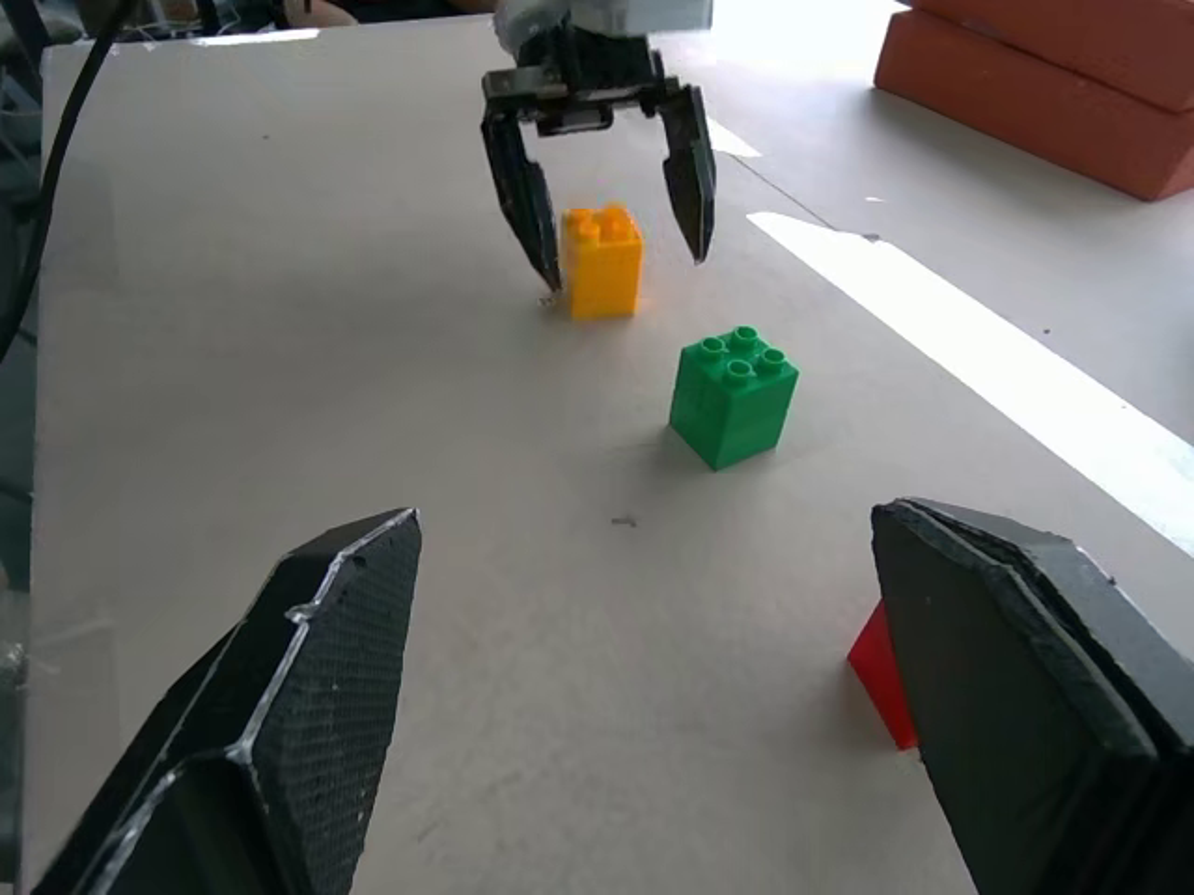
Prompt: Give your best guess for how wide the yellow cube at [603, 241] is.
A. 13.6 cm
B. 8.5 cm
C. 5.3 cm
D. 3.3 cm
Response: D

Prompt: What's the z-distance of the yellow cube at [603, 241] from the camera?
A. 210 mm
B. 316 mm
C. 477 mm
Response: B

